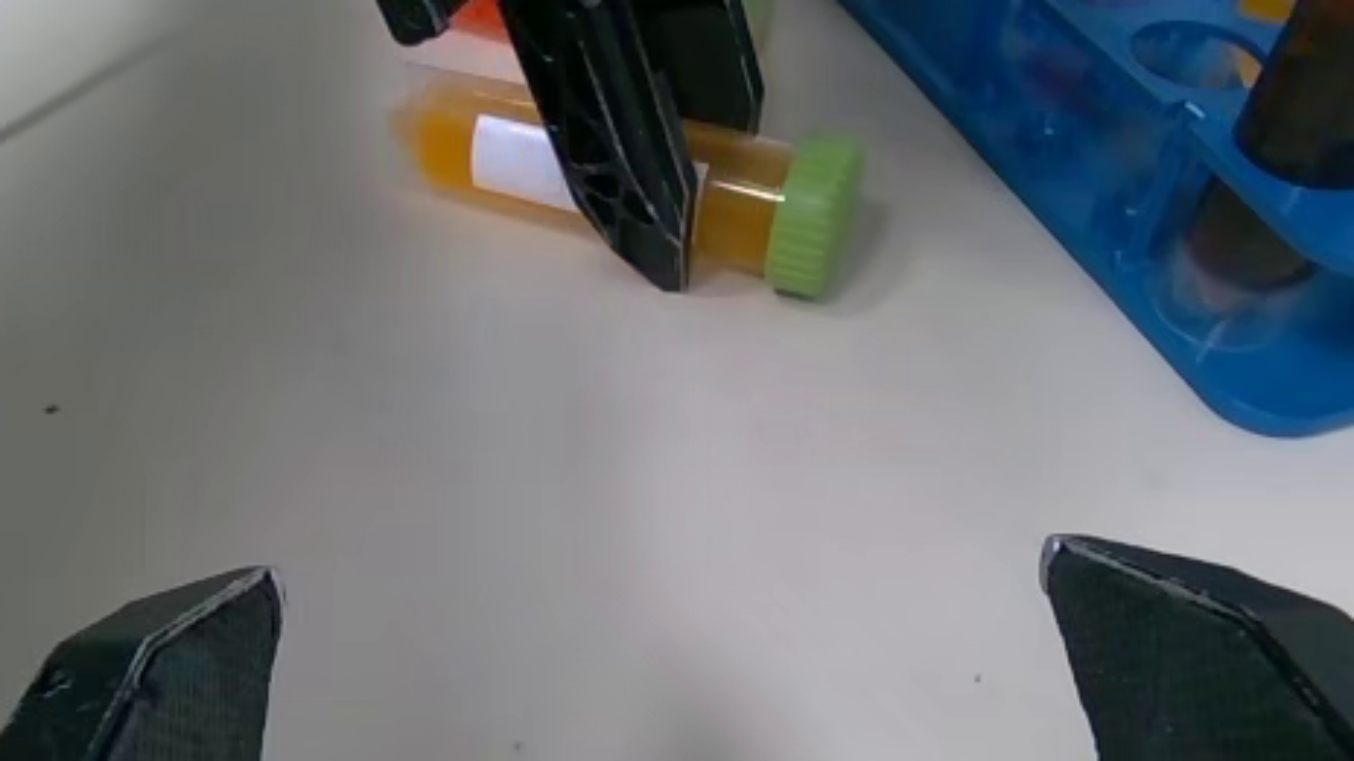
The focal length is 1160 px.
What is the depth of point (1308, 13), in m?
0.196
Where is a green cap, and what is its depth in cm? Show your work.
Position in the image: (830, 167)
Opposite edges: (794, 292), (836, 138)
Size in the image = √((836 - 794)² + (292 - 138)²) = 160 px
Actual size ≈ 3.5 cm
Distance from the camera = focal length × actual size / size in the image = 1160 × 3.5 / 160 = 25.4 cm
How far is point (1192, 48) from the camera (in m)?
0.249
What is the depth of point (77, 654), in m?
0.075
